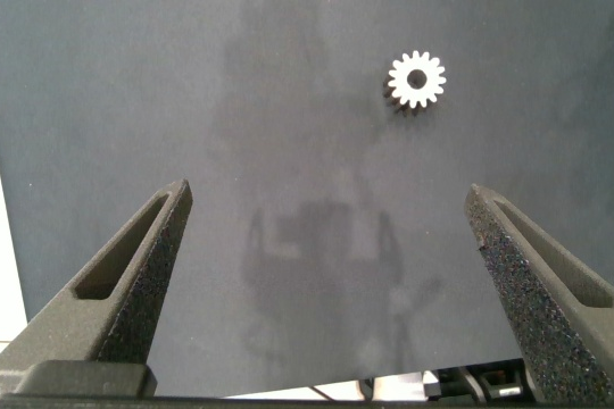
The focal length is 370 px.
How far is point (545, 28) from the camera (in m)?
0.29
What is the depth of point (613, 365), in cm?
6.6
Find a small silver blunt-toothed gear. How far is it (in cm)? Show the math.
Position in the image: (415, 80)
Edge pixels: (390, 99), (439, 63)
Size in pixels = √((439 − 390)² + (99 − 63)²) = 61 px
Physical size ≈ 4.4 cm
Depth = focal length × physical size / size in pixels = 370 × 4.4 / 61 = 26.7 cm
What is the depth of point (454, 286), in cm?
30.2
